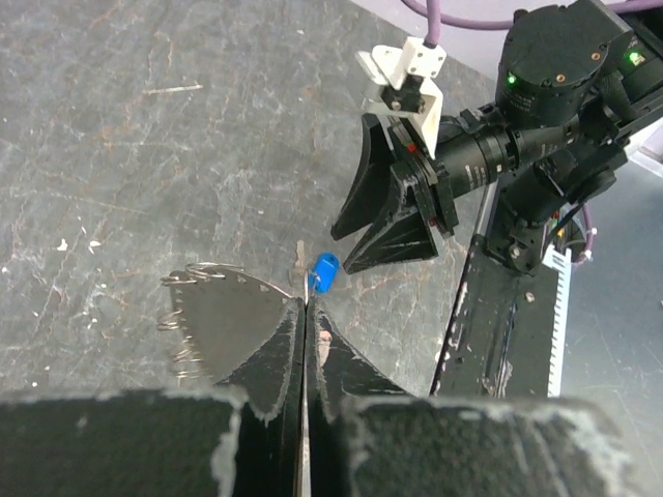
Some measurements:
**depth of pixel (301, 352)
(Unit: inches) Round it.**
4 inches

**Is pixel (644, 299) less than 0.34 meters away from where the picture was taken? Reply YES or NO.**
NO

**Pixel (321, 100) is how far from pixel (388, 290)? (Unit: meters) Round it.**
0.27 meters

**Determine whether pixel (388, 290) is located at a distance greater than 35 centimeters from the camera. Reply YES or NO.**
YES

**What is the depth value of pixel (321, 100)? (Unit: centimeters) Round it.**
58 centimeters

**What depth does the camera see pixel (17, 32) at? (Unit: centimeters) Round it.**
47 centimeters

